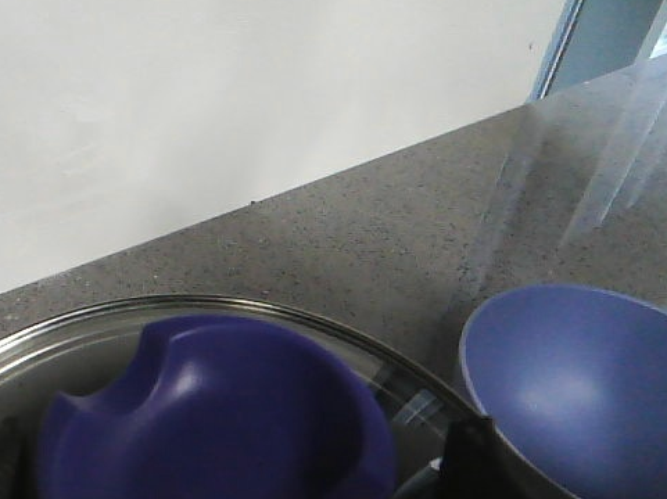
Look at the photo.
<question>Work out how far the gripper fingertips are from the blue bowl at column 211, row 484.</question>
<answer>0.6 cm.</answer>
